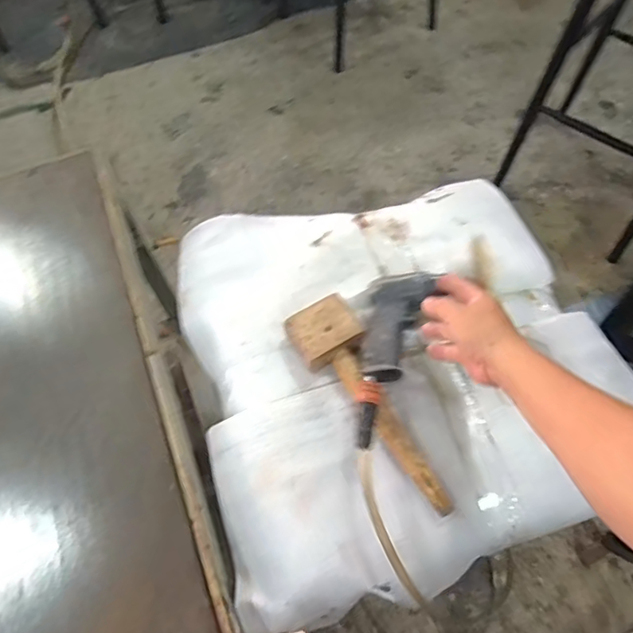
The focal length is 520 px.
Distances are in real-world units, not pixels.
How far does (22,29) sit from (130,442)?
2.276m

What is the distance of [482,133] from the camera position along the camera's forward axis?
5.886 feet

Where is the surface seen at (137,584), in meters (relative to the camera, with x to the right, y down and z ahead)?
(-0.188, 0.281, 0.551)

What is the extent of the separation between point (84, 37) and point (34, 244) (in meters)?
1.851

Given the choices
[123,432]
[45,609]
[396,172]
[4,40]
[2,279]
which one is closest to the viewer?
[45,609]

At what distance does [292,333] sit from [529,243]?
1.241 ft

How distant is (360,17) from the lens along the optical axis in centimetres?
205.2

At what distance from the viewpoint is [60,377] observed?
0.666 m

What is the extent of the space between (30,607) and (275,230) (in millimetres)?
534

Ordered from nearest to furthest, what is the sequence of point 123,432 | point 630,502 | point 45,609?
point 630,502
point 45,609
point 123,432

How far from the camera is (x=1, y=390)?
659mm

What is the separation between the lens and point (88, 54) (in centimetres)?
218.4

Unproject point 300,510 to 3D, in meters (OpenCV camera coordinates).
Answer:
(-0.017, 0.214, 0.577)

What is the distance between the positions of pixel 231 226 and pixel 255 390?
0.269 m

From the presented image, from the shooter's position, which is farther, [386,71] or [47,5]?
[47,5]

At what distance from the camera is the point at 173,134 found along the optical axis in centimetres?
188.2

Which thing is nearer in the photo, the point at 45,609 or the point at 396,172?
the point at 45,609

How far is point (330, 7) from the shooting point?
6.682 ft

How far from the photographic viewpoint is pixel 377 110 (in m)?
1.921

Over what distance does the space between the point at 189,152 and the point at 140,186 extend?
23.9 cm

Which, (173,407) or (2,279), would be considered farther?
(2,279)

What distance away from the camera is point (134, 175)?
174.2 cm

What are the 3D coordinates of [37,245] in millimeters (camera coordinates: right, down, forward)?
(-399, -101, 753)
